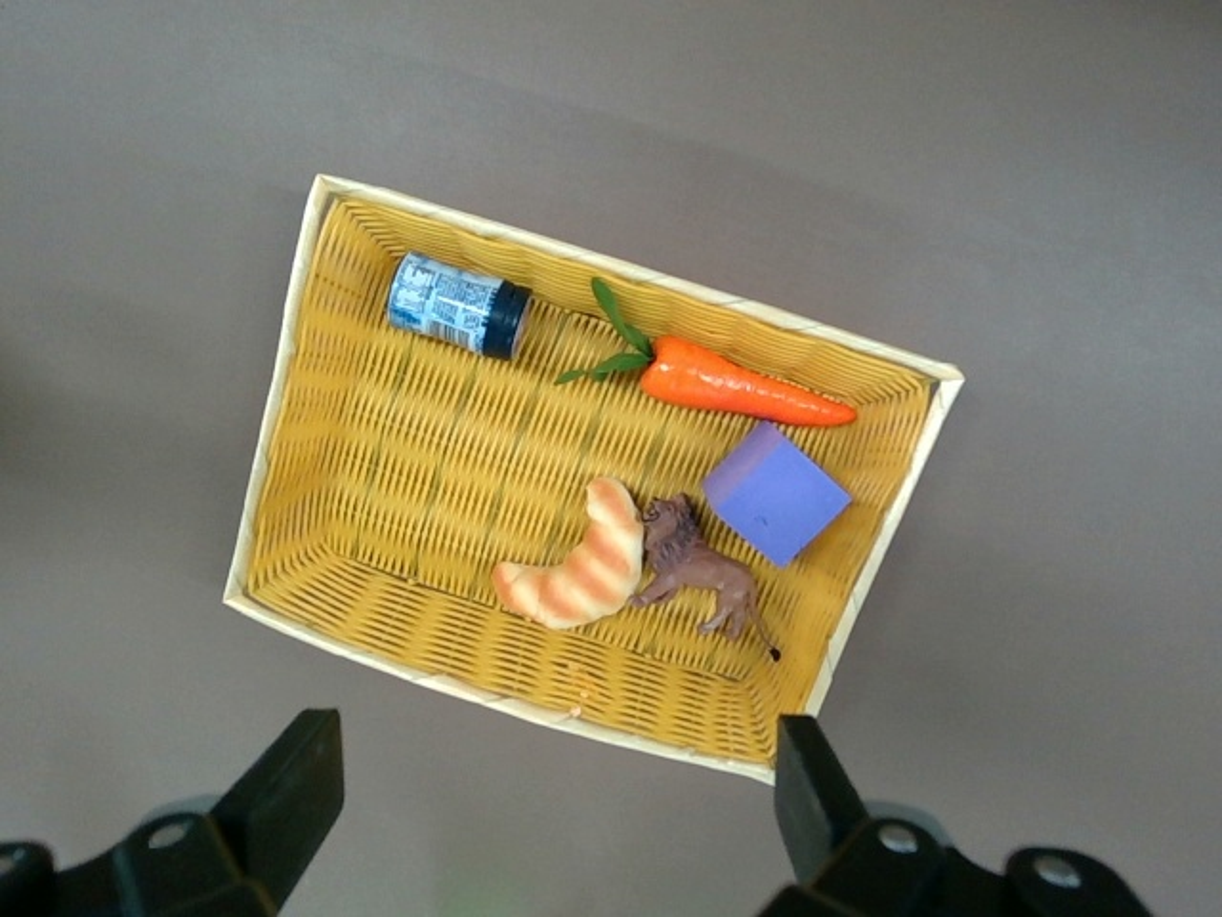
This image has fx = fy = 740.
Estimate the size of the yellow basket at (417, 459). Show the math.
Actual span ≈ 38.0 cm
Edge pixels: (270, 396), (868, 580)
Span in the image = √((868 - 270)² + (580 - 396)²) = 626 px
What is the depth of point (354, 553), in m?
0.53
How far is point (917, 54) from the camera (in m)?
0.45
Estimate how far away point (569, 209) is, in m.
0.47
